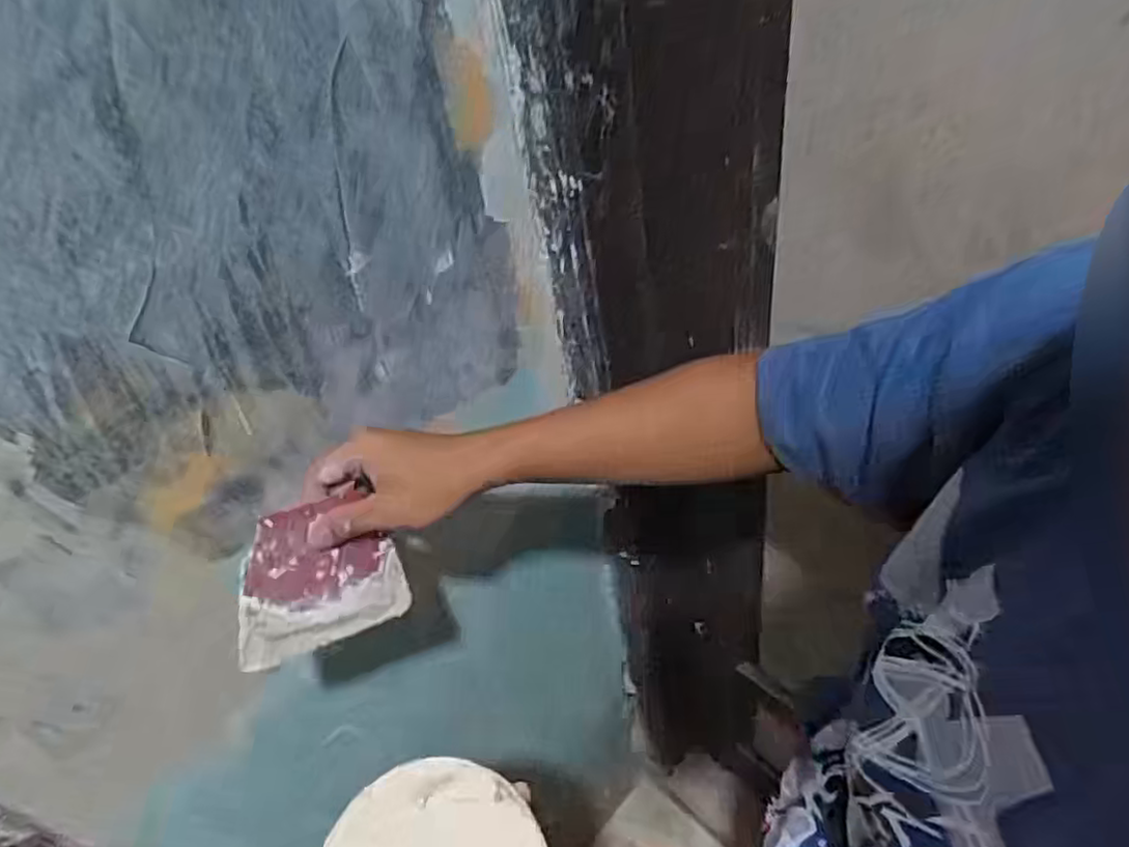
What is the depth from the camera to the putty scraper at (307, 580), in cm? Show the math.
Edges: (237, 652), (409, 583)
Actual size parallel to the image plane: about 13.0 cm
Size in pixels = sqrt((409 - 237)^2 + (652 - 583)^2) = 185 px
Focal length: about 680 px
Distance = focal length * actual size / size in pixels = 680 * 13.0 / 185 = 47.8 cm
